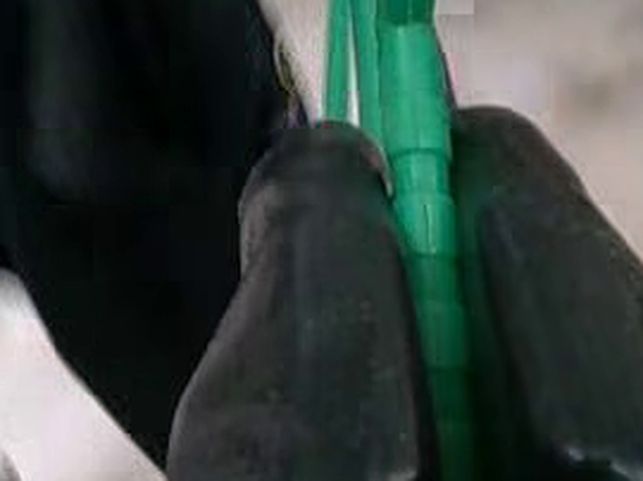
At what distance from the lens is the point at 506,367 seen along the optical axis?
64 mm

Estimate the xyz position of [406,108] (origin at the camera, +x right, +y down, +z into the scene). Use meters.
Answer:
(0.007, -0.012, 0.085)

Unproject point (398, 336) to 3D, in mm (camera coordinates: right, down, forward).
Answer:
(5, 6, 63)

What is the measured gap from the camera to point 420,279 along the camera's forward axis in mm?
75

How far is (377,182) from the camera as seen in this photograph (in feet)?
0.262

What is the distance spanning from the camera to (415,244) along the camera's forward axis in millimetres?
77

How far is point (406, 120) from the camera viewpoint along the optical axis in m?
0.084

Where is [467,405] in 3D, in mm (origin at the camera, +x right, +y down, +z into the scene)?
(11, 12, 69)

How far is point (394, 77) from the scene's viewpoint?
87 millimetres

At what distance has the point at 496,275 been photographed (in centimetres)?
6.9

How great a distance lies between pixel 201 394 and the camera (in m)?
0.067

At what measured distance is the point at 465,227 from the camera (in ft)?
0.251
